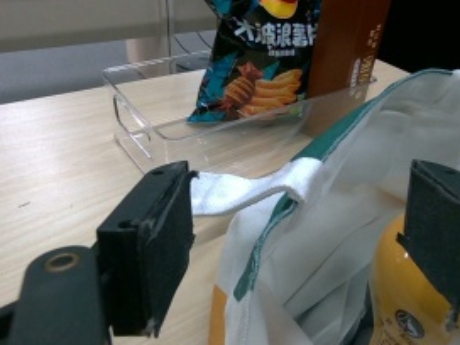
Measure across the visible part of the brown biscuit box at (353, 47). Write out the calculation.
Real size ~ 6.3 cm
Edges: (316, 41), (376, 51)
Apparent size = sqrt((376 - 316)**2 + (51 - 41)**2) = 61 px
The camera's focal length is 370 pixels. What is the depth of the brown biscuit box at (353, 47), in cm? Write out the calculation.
Depth = focal length * real size / apparent size = 370 * 6.3 / 61 = 38.2 cm
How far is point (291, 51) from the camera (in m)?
0.385
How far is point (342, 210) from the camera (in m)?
0.327
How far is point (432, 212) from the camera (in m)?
0.080
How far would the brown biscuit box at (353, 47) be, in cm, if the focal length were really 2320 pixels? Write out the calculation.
Depth = focal length * real size / apparent size = 2320 * 6.3 / 61 = 239.6 cm
